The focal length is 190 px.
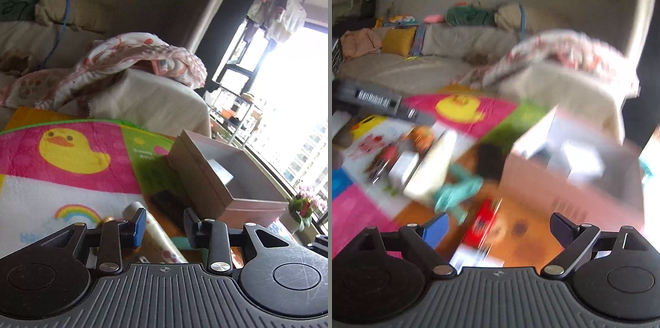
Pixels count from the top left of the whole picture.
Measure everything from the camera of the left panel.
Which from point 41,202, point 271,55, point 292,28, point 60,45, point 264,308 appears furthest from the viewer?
point 271,55

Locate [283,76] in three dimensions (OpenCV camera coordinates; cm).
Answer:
(167.1, -123.6, 205.0)

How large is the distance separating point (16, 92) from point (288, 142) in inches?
104.07

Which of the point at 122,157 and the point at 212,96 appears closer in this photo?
the point at 122,157

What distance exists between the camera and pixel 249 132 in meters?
2.210

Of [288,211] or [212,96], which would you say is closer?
[288,211]

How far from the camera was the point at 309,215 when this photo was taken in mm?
1331

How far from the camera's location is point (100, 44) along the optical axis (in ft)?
1.328

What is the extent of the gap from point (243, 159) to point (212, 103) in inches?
95.52

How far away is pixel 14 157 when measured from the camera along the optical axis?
0.196 metres

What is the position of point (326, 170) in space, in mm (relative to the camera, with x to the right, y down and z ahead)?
(1886, 69, 1593)

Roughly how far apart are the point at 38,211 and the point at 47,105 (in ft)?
1.088

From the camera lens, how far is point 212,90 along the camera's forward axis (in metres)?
2.531

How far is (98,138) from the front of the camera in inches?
13.50

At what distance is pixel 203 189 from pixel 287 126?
2430 mm

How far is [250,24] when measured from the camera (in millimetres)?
1545

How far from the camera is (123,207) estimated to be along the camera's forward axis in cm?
23.5
